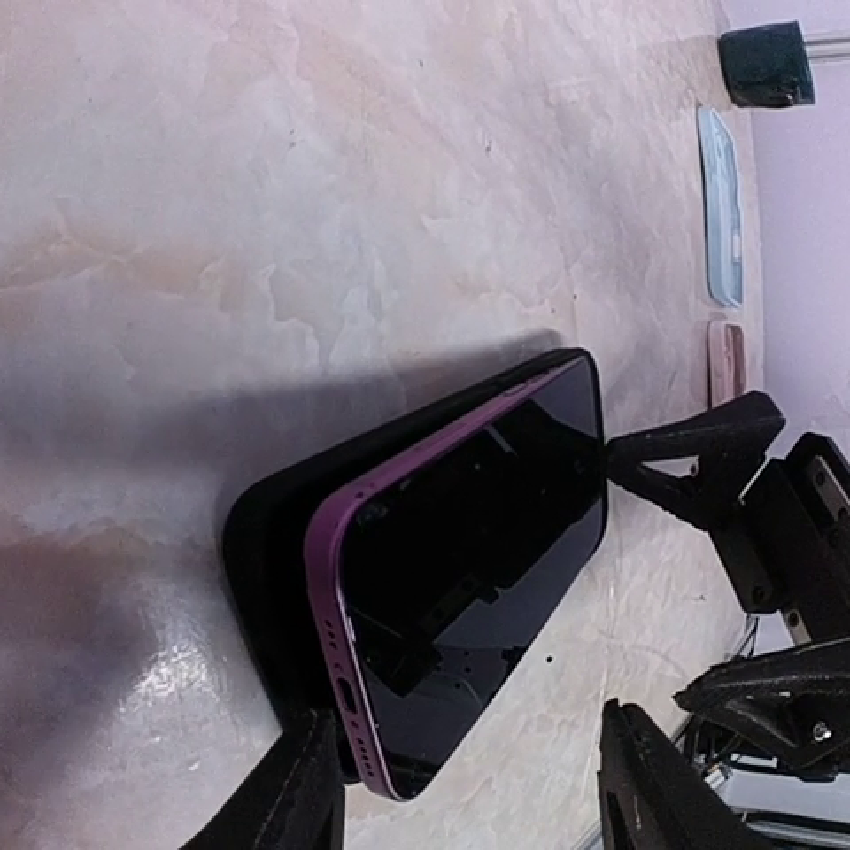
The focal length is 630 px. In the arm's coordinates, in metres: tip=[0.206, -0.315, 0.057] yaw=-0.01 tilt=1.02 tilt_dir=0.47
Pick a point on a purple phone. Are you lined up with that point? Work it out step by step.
Purple phone: pixel (447, 553)
Going straight down, the gripper lands at: (355, 694)
Gap right in the image ≈ 0.034 m
Gap up in the image ≈ 0.020 m
Image right, in the arm's axes = (cos(yaw), sin(yaw)) = (cos(-0.01), sin(-0.01)) = (1.000, -0.010)
Image up, in the arm's axes = (-sin(yaw), cos(yaw)) = (0.010, 1.000)
Move = gap right × image right + gap up × image up = 0.034 × (1.000, -0.010) + 0.020 × (0.010, 1.000) = (0.034, 0.020) m
Goal = tip + move = (0.206, -0.315) + (0.034, 0.020) = (0.240, -0.295) m
Length of the move = √(0.034² + 0.020²) = 0.039 m
Lined up (within 0.02 m)? 0.039 ≥ 0.02, so no
